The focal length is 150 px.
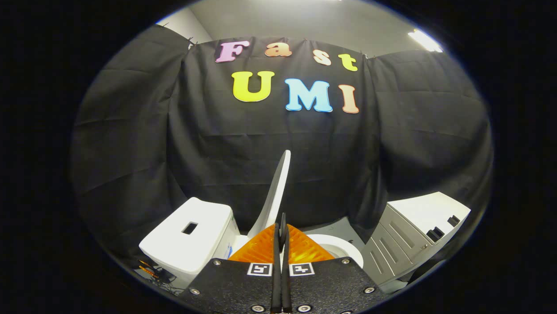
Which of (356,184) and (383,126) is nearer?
(383,126)

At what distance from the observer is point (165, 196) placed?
0.76m

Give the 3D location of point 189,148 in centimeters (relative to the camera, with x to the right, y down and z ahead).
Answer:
(-66.8, -7.9, 94.7)

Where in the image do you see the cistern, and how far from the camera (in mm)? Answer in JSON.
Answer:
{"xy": [191, 235], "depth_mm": 271}

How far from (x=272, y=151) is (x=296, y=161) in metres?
0.20

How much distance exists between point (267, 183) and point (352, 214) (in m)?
1.00

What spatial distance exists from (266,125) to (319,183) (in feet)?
2.21

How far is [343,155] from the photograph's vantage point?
1.14 metres

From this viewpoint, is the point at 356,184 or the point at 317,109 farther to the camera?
the point at 356,184

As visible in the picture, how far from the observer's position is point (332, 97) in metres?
1.07

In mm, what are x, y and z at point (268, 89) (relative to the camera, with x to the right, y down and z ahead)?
(-86, -609, 1024)

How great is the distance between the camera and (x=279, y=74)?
102.3 centimetres

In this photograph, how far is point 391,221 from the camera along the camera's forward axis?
415 mm

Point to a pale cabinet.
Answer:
[417, 229]

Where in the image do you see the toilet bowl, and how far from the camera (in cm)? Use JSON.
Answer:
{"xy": [339, 247], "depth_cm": 39.6}

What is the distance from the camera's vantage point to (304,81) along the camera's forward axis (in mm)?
1040

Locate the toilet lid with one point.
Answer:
[276,193]

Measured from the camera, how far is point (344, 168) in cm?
116.5

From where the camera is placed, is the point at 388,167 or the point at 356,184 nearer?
the point at 388,167

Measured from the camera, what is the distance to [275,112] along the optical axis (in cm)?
103.5

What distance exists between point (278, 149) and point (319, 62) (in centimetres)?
102.2
